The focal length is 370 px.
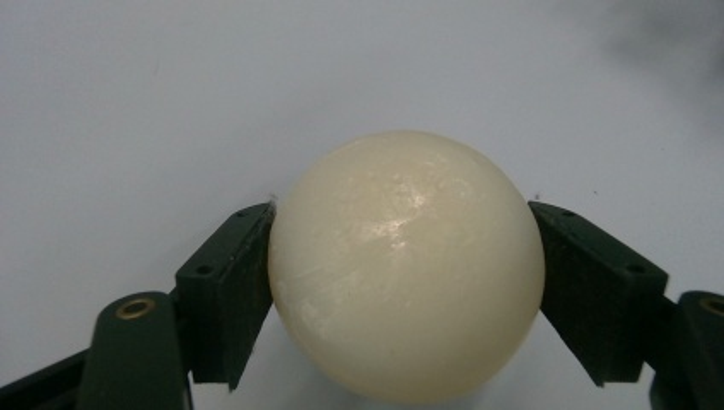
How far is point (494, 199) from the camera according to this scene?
0.08 metres

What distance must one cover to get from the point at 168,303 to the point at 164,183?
0.11 meters

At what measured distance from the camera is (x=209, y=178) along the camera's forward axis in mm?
163

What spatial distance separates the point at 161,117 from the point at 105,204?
4.9 cm

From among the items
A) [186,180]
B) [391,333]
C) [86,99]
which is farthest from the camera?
[86,99]

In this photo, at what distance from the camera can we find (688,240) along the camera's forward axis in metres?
0.15

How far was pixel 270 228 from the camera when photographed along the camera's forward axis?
0.294 feet

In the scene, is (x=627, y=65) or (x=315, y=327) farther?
(x=627, y=65)

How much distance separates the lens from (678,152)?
16.9 centimetres

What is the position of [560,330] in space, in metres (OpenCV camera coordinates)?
(0.045, 0.029, 0.084)

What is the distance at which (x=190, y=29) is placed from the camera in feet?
0.68

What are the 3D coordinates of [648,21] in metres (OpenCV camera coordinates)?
(0.161, -0.104, 0.207)

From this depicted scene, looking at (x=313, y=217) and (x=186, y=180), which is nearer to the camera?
(x=313, y=217)

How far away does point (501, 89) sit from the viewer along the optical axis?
0.18 m

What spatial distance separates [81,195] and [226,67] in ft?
0.30

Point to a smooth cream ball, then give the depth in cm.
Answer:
[407,248], 7.4 cm

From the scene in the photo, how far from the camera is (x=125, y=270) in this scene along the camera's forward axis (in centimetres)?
14.5

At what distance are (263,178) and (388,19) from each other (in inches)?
4.66
